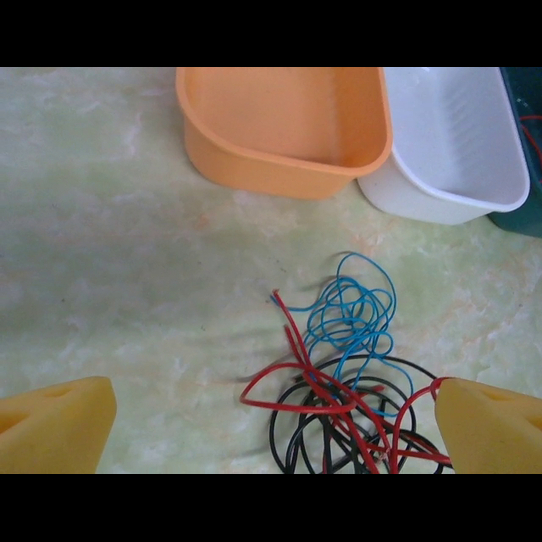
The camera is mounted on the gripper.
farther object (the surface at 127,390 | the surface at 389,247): The surface at 389,247.
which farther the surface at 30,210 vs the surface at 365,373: The surface at 365,373.
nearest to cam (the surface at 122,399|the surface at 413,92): The surface at 122,399.
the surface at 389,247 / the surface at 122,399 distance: 10.0 inches.
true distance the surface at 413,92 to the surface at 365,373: 13.1 inches.
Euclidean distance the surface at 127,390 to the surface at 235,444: 3.1 inches.
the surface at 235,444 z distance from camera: 8.6 inches.
